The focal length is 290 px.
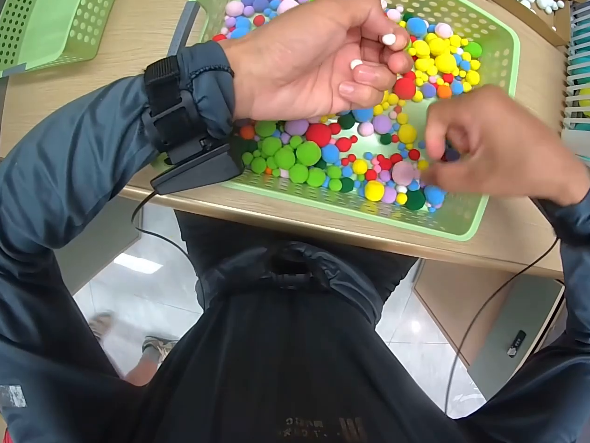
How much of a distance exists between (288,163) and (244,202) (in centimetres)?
8.2

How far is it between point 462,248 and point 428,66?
0.24m

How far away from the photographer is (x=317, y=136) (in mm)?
292

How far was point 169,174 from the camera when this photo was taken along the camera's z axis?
0.652ft

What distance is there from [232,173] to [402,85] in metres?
0.22

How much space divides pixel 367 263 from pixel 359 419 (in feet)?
1.10

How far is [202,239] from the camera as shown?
0.59 metres

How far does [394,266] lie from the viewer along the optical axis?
1.843 ft

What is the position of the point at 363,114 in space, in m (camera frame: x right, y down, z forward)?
(0.072, -0.116, 0.290)

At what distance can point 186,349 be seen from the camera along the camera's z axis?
0.30m

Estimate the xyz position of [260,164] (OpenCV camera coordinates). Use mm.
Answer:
(-37, -59, 298)

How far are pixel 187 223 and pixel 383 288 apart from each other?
0.42m

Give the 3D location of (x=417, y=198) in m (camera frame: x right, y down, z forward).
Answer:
(0.141, -0.027, 0.311)

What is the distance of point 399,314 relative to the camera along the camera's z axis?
1.25 metres

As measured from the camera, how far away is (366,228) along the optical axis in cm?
34.5

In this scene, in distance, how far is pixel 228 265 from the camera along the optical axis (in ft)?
1.63

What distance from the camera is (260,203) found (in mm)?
342
